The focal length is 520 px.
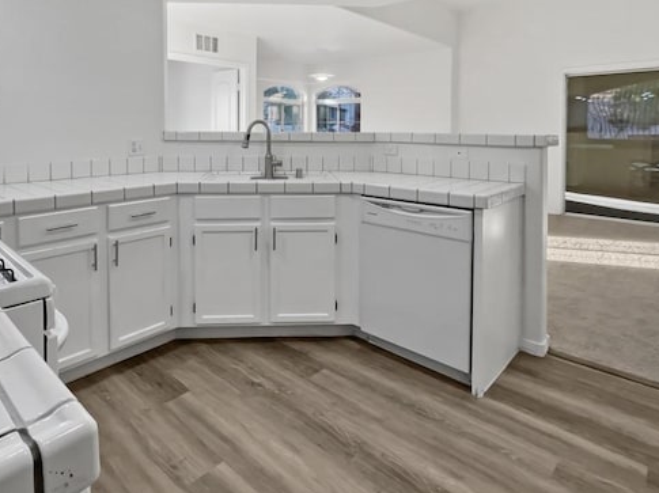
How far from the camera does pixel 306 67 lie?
9.82 metres

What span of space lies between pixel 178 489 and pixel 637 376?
7.36 ft

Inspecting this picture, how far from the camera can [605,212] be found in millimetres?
7151

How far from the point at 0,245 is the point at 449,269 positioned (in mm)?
1851

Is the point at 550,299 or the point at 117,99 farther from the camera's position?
the point at 550,299

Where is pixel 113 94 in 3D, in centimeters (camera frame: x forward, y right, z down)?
(325, -139, -98)

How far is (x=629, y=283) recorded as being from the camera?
4.29 m

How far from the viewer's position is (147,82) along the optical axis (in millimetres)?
3421

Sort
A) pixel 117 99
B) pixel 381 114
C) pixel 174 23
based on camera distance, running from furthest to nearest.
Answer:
pixel 381 114
pixel 174 23
pixel 117 99

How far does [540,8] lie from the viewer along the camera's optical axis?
710cm

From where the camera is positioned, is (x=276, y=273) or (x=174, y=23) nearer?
(x=276, y=273)

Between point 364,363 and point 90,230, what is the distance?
156cm

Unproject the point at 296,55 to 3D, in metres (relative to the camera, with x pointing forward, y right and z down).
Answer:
(8.79, -0.56, -3.28)

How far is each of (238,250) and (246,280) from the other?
0.18 m

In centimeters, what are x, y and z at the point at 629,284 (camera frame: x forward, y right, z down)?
(425, 237, 30)

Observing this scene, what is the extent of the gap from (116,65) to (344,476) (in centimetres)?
278

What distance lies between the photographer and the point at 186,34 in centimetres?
637

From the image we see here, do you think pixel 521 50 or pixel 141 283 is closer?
pixel 141 283

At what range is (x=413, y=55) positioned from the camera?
27.3 ft

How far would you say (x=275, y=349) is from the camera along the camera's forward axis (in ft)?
9.75

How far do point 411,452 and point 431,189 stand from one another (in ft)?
4.00

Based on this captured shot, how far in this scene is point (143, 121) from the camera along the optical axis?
3433mm

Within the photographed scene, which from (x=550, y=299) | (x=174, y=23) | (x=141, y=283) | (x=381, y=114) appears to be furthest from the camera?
(x=381, y=114)
